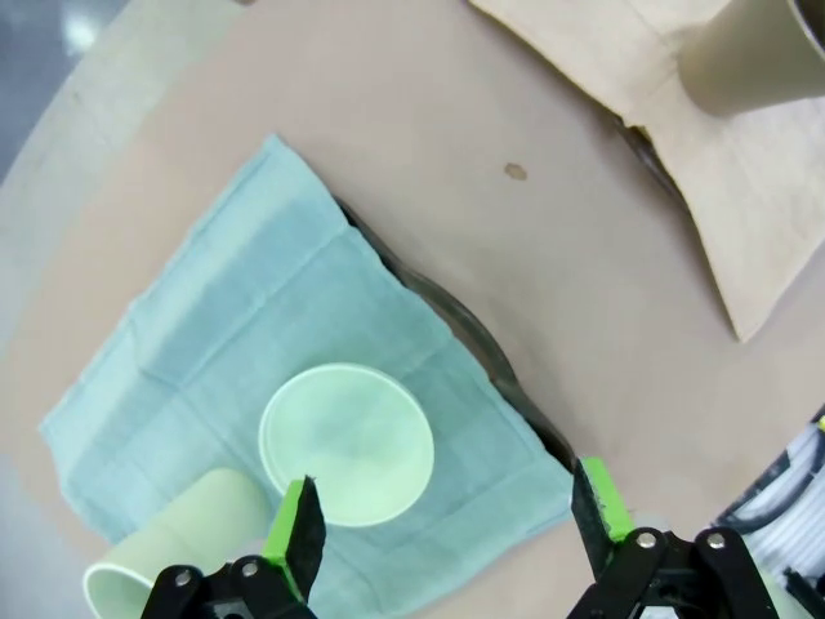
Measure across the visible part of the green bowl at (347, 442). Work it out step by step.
Real size ≈ 11.4 cm
Edge pixels: (272, 397), (425, 489)
Size in pixels = sqrt((425 - 272)^2 + (489 - 397)^2) = 179 px
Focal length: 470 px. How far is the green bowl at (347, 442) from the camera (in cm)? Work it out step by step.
Distance from the camera = focal length * real size / size in pixels = 470 * 11.4 / 179 = 29.9 cm
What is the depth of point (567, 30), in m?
0.275
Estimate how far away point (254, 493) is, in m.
0.342
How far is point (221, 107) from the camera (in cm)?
31.0
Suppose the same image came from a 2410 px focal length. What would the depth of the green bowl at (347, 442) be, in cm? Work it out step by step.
Distance from the camera = focal length * real size / size in pixels = 2410 * 11.4 / 179 = 153.5 cm
